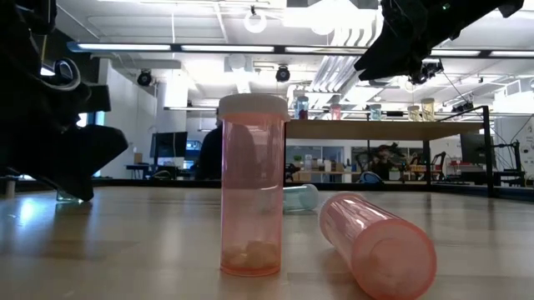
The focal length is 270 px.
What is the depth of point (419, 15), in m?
0.332
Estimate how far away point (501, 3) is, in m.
0.372
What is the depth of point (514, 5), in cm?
36.0
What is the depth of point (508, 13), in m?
0.376
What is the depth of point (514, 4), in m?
0.360
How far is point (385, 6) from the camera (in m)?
0.438
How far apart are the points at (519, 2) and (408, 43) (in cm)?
14.3
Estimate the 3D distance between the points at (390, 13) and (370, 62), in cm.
10.8
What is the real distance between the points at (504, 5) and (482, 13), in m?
0.029
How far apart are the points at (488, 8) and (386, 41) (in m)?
0.133
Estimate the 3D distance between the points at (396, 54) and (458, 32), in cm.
10.0
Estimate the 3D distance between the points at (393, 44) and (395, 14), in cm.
7.9
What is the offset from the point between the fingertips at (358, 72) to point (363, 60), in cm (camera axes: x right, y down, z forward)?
-0.2, -1.0, -3.0
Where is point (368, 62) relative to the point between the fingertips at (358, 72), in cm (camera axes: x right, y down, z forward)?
0.4, -0.4, -3.5
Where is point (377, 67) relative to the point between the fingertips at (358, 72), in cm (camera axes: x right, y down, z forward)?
3.5, -1.0, 0.9
